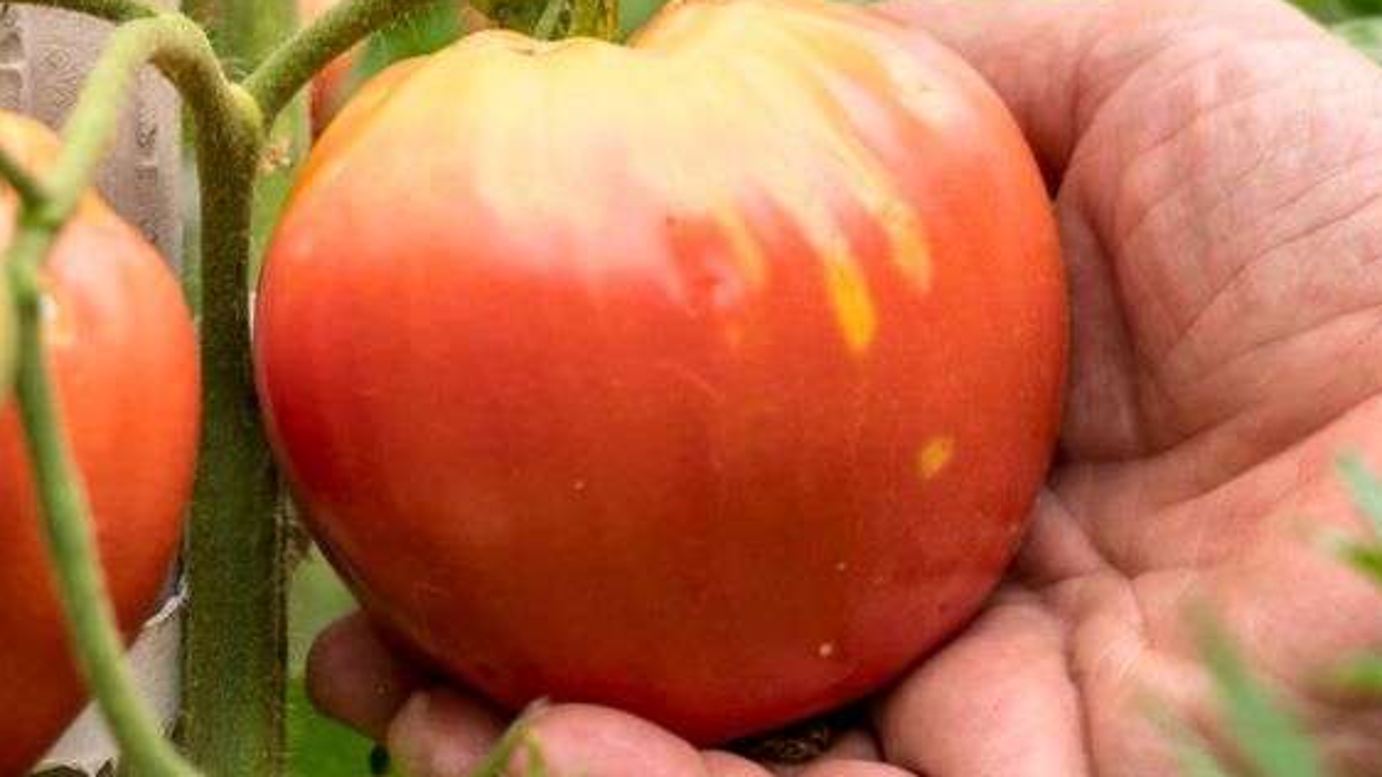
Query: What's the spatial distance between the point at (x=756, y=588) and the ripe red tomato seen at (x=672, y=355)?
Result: Straight line: 0.040m.
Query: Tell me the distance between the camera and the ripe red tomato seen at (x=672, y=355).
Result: 0.603m.
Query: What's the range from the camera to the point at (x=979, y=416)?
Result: Roughly 0.632m.
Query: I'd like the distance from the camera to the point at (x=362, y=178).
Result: 0.613m, roughly.
